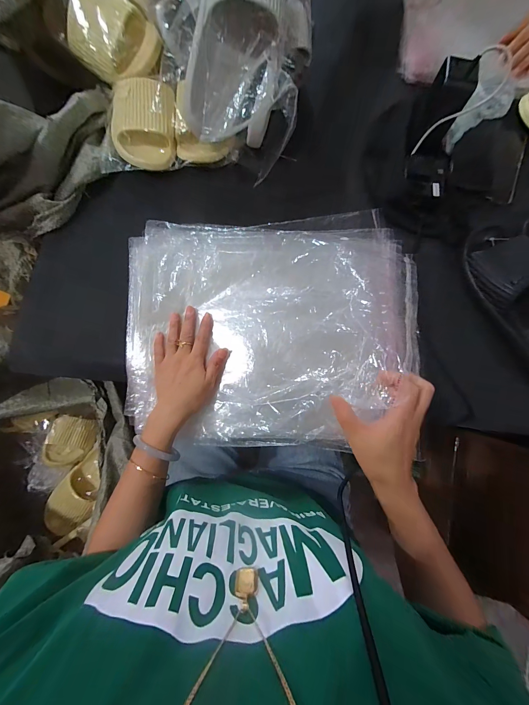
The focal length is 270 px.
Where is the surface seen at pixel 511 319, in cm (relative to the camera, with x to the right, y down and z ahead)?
(38.4, -5.2, 42.7)

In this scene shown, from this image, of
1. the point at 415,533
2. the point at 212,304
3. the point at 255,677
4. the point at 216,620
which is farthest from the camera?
the point at 212,304

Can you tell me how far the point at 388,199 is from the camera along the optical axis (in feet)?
1.57

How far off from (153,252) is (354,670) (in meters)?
0.48

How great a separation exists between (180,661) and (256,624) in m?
0.05

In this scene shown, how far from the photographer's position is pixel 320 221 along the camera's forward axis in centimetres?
43.5

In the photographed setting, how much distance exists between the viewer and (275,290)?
0.42 m

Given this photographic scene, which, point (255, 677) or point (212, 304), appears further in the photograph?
point (212, 304)

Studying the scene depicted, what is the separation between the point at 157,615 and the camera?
0.19 meters

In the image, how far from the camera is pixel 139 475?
1.157 feet

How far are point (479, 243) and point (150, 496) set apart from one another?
0.64m

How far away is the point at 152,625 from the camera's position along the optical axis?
182 mm

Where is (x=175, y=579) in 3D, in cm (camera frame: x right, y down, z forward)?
(-6.9, 17.5, 21.2)

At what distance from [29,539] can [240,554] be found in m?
0.54

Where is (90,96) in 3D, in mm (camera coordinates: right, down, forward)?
(-298, -439, 471)

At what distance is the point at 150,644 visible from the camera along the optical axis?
173 millimetres

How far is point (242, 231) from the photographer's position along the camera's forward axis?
418 mm

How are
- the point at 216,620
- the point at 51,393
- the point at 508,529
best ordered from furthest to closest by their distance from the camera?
the point at 508,529
the point at 51,393
the point at 216,620

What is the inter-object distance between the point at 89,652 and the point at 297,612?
13.4 centimetres

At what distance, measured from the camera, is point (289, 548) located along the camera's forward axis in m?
0.25

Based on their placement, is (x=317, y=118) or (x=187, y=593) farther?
(x=317, y=118)

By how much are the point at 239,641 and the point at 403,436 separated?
217 mm
